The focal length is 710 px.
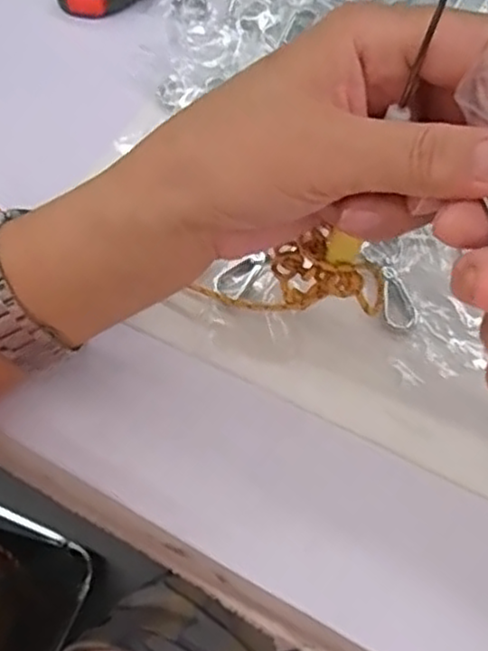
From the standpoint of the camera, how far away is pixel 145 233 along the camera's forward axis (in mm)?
264

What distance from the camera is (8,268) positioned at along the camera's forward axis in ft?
0.909

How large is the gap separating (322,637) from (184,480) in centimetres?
9.3

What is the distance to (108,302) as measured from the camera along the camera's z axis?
0.299 metres

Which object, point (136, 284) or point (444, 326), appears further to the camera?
point (444, 326)

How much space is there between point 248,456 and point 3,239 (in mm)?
145

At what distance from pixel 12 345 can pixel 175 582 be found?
34.5 cm

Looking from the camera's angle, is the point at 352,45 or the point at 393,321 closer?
the point at 352,45

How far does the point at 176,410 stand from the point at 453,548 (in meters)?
0.137

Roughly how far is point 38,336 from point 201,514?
10.7cm

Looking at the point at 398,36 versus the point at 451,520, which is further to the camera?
the point at 451,520

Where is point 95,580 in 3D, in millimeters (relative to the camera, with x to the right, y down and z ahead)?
(-204, 350, 988)

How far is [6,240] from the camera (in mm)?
280

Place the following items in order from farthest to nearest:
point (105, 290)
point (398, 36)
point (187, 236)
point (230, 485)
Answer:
point (230, 485) → point (105, 290) → point (187, 236) → point (398, 36)

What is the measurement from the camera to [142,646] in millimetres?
504

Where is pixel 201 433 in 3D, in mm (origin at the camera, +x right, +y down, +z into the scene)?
(-20, 50, 335)

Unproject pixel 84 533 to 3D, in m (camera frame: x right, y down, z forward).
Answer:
(-0.224, 0.292, 1.008)

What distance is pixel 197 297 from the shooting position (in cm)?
35.9

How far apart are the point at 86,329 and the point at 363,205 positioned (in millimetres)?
133

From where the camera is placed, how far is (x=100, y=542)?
1.006m

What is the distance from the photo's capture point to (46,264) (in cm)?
27.6

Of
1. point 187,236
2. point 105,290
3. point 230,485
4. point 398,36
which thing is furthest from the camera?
point 230,485

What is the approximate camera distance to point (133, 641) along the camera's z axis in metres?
0.516
